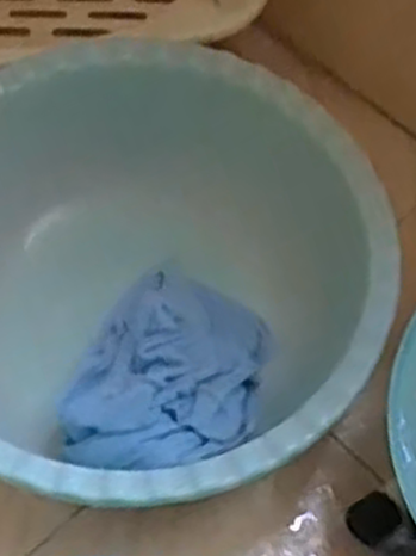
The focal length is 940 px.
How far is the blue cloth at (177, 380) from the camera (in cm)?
71.5
